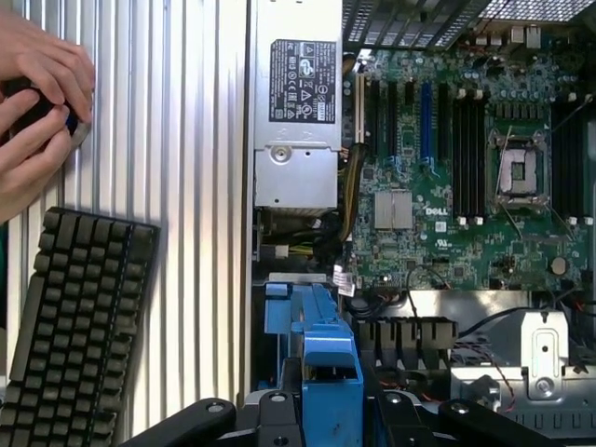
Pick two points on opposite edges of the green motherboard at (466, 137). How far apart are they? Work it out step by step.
True size ~ 28.5 cm
Opposite edges: (463, 48), (472, 288)
Apparent size = sqrt((472 - 463)**2 + (288 - 48)**2) = 240 px
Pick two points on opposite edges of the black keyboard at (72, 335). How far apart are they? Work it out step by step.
True size ~ 11.8 cm
Opposite edges: (22, 324), (132, 348)
Apparent size = sqrt((132 - 22)**2 + (348 - 324)**2) = 113 px
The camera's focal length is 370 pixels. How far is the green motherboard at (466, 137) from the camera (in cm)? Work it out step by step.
Distance from the camera = focal length * true size / apparent size = 370 * 28.5 / 240 = 43.9 cm
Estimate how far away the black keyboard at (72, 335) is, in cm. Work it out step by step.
Distance from the camera = focal length * true size / apparent size = 370 * 11.8 / 113 = 38.6 cm
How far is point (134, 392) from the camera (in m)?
0.427
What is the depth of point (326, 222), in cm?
41.7
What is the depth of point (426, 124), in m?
0.421
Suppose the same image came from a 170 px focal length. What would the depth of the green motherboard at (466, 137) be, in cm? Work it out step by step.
Distance from the camera = focal length * true size / apparent size = 170 * 28.5 / 240 = 20.2 cm
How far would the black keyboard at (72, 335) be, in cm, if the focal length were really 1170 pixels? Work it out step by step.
Distance from the camera = focal length * true size / apparent size = 1170 * 11.8 / 113 = 122.2 cm
